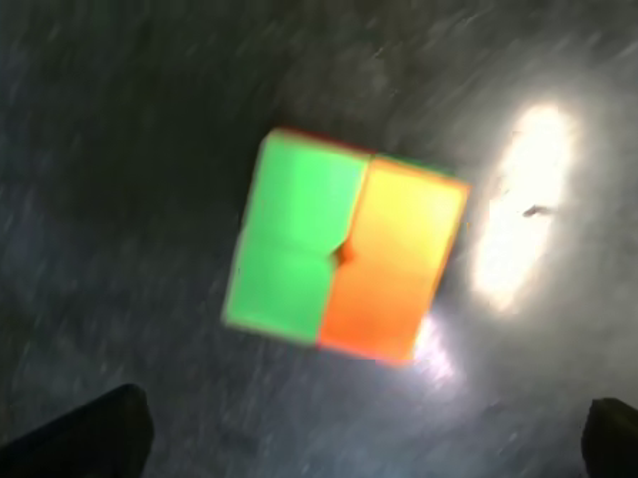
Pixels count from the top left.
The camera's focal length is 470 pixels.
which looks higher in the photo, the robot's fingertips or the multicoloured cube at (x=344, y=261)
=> The multicoloured cube at (x=344, y=261) is higher in the photo.
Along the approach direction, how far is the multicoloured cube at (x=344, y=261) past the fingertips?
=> Around 0.040 meters to go.
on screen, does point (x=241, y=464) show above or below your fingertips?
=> In the 2D image, point (x=241, y=464) is below the fingertips.
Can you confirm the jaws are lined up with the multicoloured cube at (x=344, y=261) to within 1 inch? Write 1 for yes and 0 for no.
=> 1
